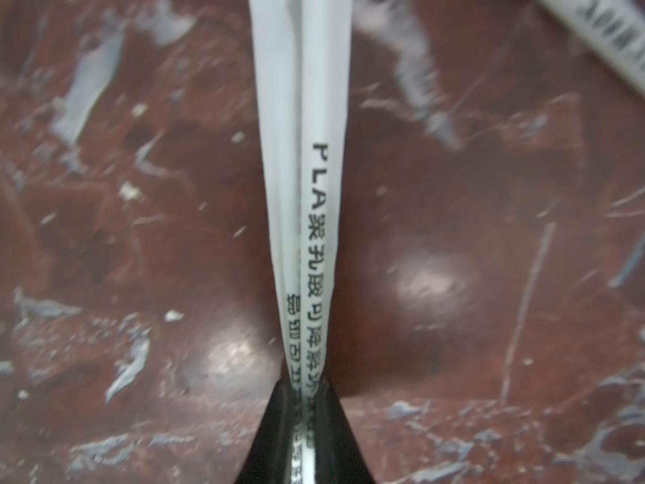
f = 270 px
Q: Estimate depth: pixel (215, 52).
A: Roughly 0.067 metres from the viewpoint.
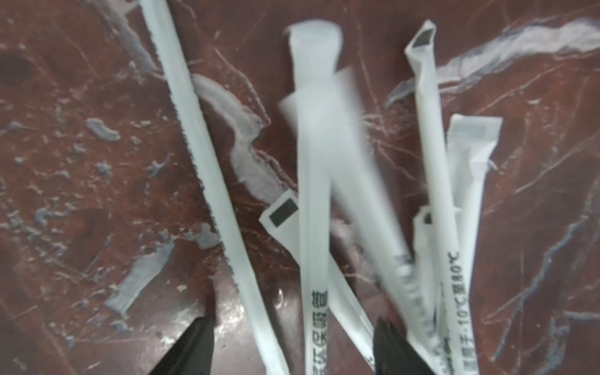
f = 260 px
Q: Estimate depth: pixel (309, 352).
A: Roughly 0.105 metres from the viewpoint.
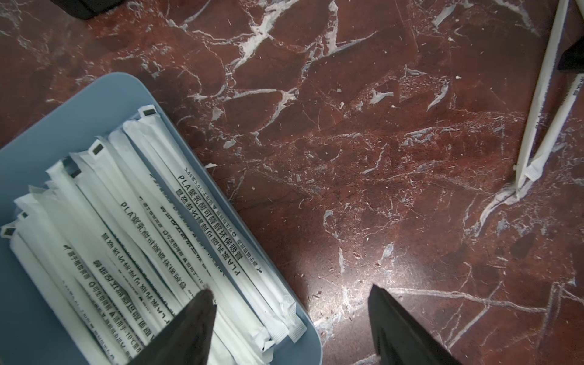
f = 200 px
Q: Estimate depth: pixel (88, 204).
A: Roughly 0.183 metres from the viewpoint.
